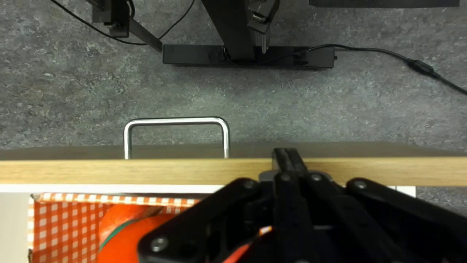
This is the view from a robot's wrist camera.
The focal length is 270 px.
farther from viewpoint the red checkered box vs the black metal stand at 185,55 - the black metal stand
